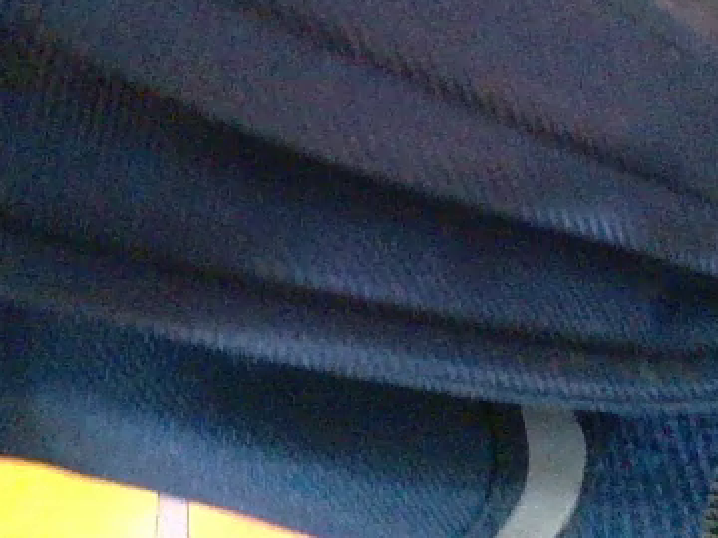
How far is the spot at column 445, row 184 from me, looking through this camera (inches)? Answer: 4.7
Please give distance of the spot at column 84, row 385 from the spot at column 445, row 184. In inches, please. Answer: 2.4
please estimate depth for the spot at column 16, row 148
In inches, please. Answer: 4.2
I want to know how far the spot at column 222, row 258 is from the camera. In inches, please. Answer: 4.3
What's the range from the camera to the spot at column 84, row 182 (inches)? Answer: 4.2
